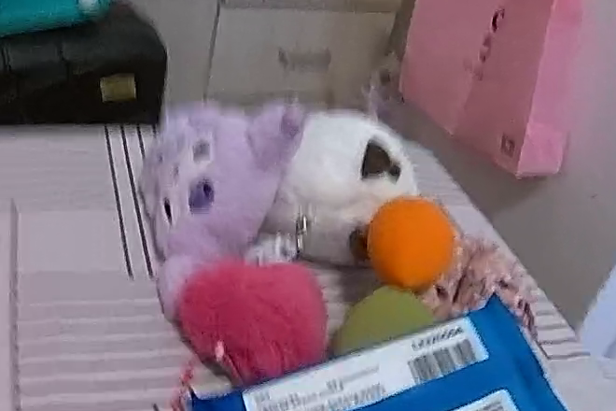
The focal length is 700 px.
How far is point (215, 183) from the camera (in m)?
0.30
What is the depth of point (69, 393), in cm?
26.0
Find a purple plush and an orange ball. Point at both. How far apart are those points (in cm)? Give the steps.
Purple plush: pixel (217, 165), depth ≈ 30.3 cm
Orange ball: pixel (409, 241), depth ≈ 29.8 cm
Difference across the image ≈ 9.1 cm
Depth difference = 30.3 - 29.8 = 0.5 cm
Total distance = √(difference across the image² + depth difference²) = √(9.1² + 0.5²) = 9.1 cm
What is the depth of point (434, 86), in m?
1.01
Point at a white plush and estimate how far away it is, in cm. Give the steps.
Position in the image: (352, 165)
Edges: (318, 261), (376, 120)
Span in pixels = √((376 - 318)² + (261 - 120)²) = 152 px
Physical span ≈ 7.3 cm
Depth = focal length × physical span / span in pixels = 700 × 7.3 / 152 = 33.6 cm
